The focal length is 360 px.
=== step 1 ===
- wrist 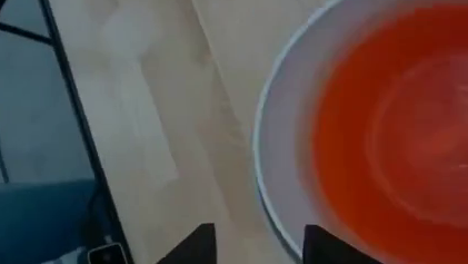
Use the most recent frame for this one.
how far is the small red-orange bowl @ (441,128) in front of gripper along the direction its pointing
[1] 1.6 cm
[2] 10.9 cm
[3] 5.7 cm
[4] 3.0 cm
[2] 10.9 cm
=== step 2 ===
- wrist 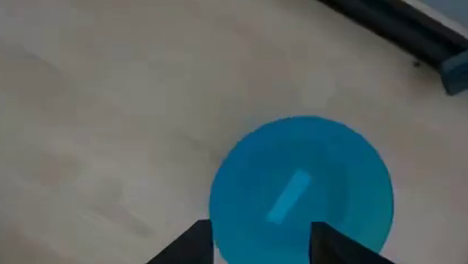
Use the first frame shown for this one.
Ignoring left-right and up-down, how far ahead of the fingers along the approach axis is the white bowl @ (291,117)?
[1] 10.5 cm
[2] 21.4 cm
[1] 10.5 cm
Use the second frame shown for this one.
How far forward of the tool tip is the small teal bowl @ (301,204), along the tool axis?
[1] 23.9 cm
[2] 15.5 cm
[2] 15.5 cm
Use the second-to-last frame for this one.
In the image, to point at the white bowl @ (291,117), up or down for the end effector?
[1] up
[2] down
[1] up
